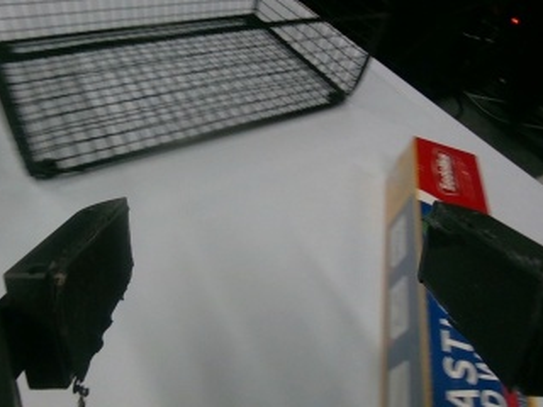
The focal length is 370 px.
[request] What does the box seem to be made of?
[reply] Thin cardboard
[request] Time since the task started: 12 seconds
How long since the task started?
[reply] The task started 12 seconds ago.
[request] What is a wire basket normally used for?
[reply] It is normally used for holding or storing things.
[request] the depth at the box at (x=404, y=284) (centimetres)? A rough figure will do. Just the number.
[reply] 24
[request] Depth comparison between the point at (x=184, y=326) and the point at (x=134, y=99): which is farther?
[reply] point at (x=134, y=99)
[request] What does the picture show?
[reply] A gripper's two dark fingers are over a white surface with a black wire basket and a red and blue box on it.
